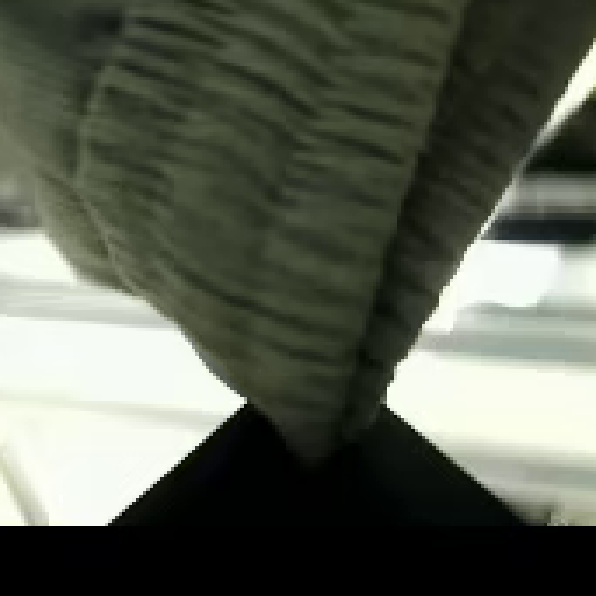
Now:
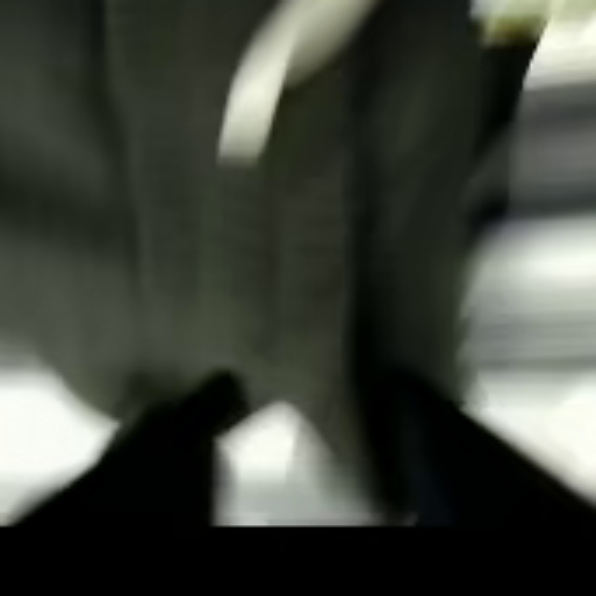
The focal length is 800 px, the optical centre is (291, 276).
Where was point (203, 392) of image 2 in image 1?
on the gripper
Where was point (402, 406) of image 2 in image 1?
on the gripper
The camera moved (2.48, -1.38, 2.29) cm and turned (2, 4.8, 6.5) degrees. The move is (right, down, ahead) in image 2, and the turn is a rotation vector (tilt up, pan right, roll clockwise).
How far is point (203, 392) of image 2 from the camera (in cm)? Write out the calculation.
Same point in image 1: it moves with the camera, so can't triangulate
Depth by eye ~ 14.8 cm
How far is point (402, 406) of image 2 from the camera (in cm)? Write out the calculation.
Same point in image 1: it moves with the camera, so can't triangulate
Depth by eye ~ 14.9 cm
